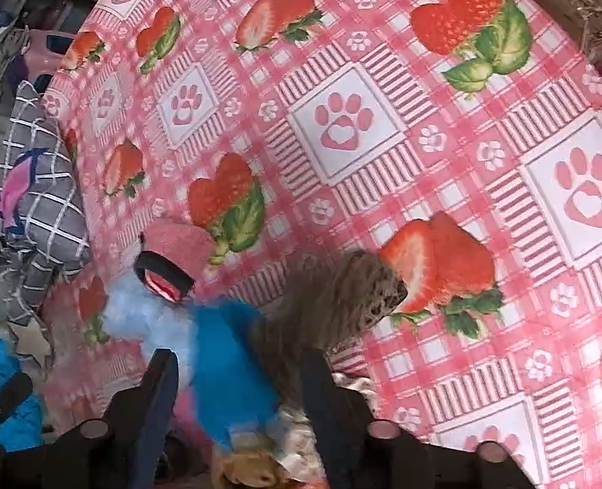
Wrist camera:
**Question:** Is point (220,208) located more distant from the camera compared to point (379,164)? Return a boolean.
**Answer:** true

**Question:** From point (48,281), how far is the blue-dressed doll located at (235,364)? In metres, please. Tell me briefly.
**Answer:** Point (48,281) and the blue-dressed doll located at (235,364) sit about 0.405 meters from each other.

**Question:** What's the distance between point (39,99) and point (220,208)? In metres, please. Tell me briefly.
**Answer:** Measured in 3D, the distance from point (39,99) to point (220,208) is 0.456 meters.

